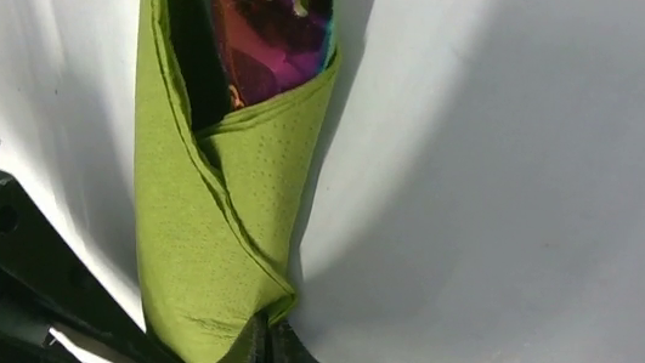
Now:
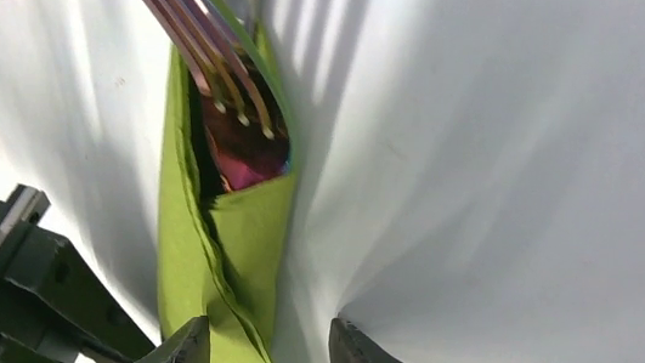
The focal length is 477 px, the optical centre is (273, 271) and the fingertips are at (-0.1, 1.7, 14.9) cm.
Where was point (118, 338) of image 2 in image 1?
[84, 304]
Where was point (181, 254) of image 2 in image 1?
[168, 197]
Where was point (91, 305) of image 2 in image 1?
[48, 262]
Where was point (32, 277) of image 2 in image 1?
out of view
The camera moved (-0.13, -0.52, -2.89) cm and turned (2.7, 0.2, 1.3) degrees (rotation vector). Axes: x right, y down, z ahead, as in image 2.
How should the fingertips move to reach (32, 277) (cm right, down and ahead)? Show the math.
In image 1: out of view, so can't triangulate
Estimated depth ≈ 14.7 cm
Right of the camera = (x - centre x) × depth / focal length = (32 - 273) × 14.7 / 477 = -7.4 cm
Down from the camera = (y - centre y) × depth / focal length = (277 - 271) × 14.7 / 477 = 0.2 cm
From the fingertips = (right, down, depth) - fingertips = (-7.4, 0.2, 14.7) - (-0.1, 1.7, 14.9) = (-7.3, -1.5, -0.2) cm
Between the fingers? no
